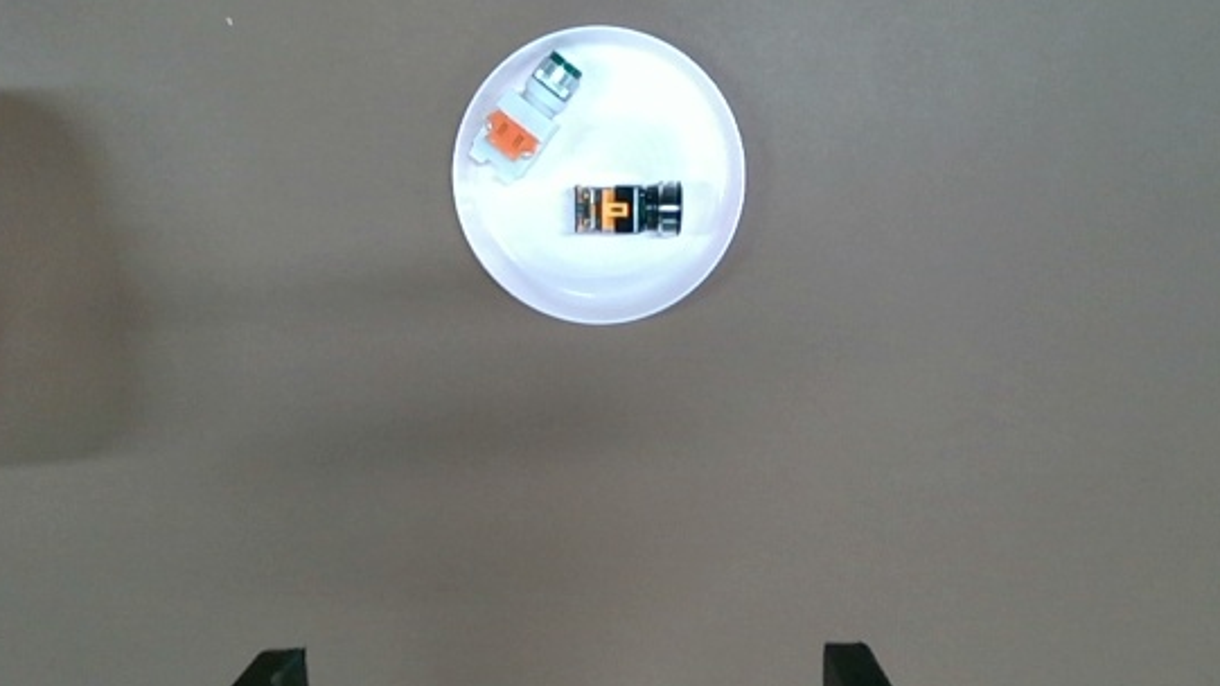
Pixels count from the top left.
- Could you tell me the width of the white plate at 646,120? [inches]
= 7.2
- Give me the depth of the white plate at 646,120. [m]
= 0.550
